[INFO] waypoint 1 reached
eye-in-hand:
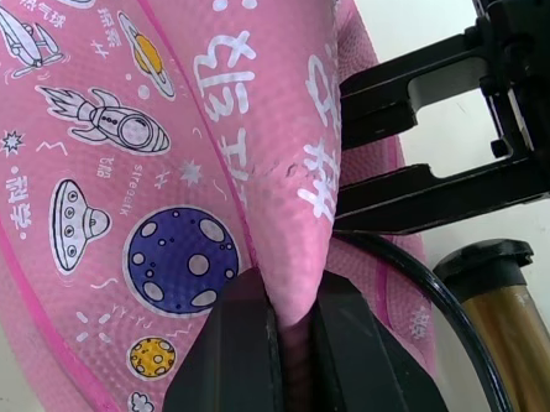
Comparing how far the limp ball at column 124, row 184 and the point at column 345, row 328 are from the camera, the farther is the limp ball at column 124, row 184.
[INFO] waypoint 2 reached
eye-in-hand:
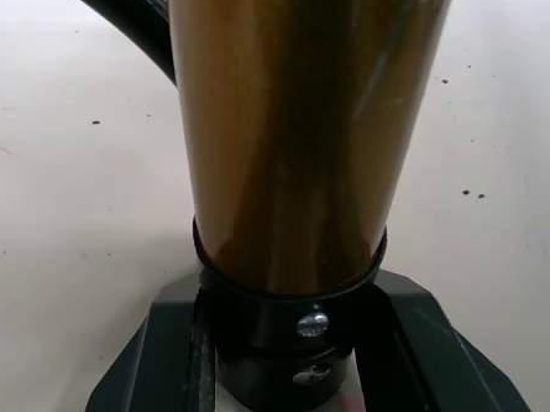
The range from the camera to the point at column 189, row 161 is 0.066 m.
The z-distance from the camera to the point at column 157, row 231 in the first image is 0.115 m.
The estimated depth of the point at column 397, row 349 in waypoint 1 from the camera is 0.069 m.
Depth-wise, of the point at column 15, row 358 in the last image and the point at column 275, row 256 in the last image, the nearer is the point at column 275, row 256 in the last image.
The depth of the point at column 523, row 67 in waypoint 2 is 0.188 m.
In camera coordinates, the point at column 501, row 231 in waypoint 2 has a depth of 0.131 m.
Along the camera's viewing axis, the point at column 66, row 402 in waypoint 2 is 0.089 m out.
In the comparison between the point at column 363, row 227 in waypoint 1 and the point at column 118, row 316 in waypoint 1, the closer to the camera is the point at column 118, row 316 in waypoint 1.
